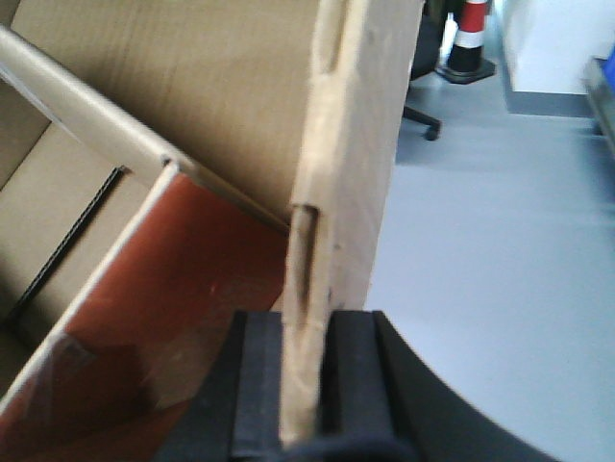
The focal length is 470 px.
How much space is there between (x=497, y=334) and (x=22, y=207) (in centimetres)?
105.3

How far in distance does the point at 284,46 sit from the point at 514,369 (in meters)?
1.021

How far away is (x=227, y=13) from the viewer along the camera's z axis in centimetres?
32.5

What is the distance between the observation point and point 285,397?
0.081 m

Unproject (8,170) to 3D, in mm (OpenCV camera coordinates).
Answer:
(-217, -33, 347)

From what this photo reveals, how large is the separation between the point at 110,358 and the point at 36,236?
0.176 m

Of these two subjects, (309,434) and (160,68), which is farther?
(160,68)

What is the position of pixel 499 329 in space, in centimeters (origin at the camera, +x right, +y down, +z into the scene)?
(44.9, 26.6, 112.6)

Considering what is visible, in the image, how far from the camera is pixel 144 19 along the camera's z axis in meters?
0.327

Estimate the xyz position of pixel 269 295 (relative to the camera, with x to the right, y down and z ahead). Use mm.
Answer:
(-20, 41, 246)

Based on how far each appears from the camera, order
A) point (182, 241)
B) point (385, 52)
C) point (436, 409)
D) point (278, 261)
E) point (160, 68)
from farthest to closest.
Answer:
point (160, 68), point (278, 261), point (182, 241), point (385, 52), point (436, 409)

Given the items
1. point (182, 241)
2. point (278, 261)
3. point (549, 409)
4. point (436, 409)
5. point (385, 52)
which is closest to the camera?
point (436, 409)

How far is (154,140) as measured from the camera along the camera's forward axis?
7.07 inches

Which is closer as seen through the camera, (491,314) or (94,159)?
(94,159)

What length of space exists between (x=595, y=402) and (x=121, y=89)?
1170 millimetres

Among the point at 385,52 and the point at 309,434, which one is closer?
the point at 309,434

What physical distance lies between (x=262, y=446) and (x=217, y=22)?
306 millimetres

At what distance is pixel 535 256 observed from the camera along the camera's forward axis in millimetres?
1152

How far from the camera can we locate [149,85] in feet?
1.030

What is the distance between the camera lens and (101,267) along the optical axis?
16.0cm

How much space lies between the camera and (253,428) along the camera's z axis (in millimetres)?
75

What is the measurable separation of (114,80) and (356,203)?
0.256m

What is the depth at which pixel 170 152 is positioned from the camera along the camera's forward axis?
0.569 ft
